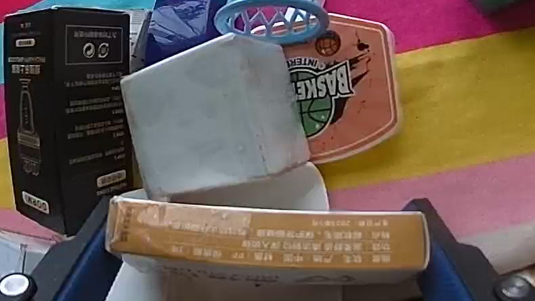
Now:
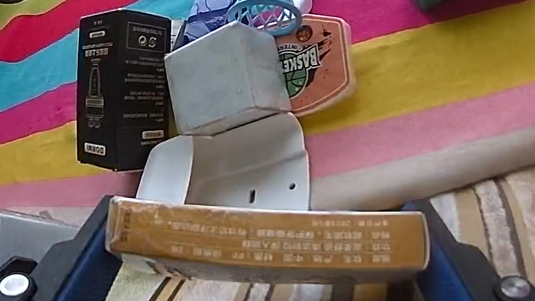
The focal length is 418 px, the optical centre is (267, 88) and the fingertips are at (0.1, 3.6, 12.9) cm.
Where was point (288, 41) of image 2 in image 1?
[303, 53]
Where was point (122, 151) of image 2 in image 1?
[72, 209]
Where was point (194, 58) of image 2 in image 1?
[165, 89]
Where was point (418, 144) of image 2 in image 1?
[491, 214]
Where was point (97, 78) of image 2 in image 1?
[29, 106]
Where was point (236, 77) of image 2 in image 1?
[235, 123]
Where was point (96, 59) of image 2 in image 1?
[25, 80]
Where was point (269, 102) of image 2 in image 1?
[284, 159]
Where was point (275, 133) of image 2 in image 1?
[287, 190]
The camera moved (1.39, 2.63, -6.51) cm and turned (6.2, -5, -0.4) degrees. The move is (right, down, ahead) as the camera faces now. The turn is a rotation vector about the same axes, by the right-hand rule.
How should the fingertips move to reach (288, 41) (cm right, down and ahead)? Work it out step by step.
Same point in image 1: (303, 53)
Lens distortion: small
Corrected for the turn = (303, 53) rotated by (-6.2, 5, 0.4) degrees = (340, 99)
Disparity in y = 99 - 41 = 58 px
Pixels from centre = 99 - 88 = 11 px
Depth = (focal length × move down - pixels from centre × move ahead) / disparity = (418 × 2.63 - 11 × (-6.51)) / 58 = (1099.34 - (-71.61)) / 58 = 1170.95 / 58 = 20.2 cm
Right of the camera = (x - centre x) × depth / focal length = (288 - 267) × 20.2 / 418 = 1.0 cm
Down from the camera = (y - centre y) × depth / focal length = (41 - 88) × 20.2 / 418 = -2.3 cm
Offset = (right, down, depth) - fingertips = (1.0, -2.3, 20.2) - (0.1, 3.6, 12.9) = (0.9, -5.9, 7.3) cm
Would closing now pinch that exact spot? no
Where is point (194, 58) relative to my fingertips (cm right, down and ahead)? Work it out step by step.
Same point in image 1: (165, 89)
Lens distortion: small
Corrected for the turn = (165, 89) rotated by (-6.2, 5, 0.4) degrees = (202, 133)
Disparity in y = 133 - 58 = 75 px
Pixels from centre = 133 - 88 = 45 px
Depth = (focal length × move down - pixels from centre × move ahead) / disparity = (418 × 2.63 - 45 × (-6.51)) / 75 = (1099.34 - (-292.95)) / 75 = 1392.29 / 75 = 18.6 cm
Right of the camera = (x - centre x) × depth / focal length = (194 - 267) × 18.6 / 418 = -3.2 cm
Down from the camera = (y - centre y) × depth / focal length = (58 - 88) × 18.6 / 418 = -1.3 cm
Offset = (right, down, depth) - fingertips = (-3.2, -1.3, 18.6) - (0.1, 3.6, 12.9) = (-3.3, -4.9, 5.7) cm
Would closing now pinch that exact spot? no
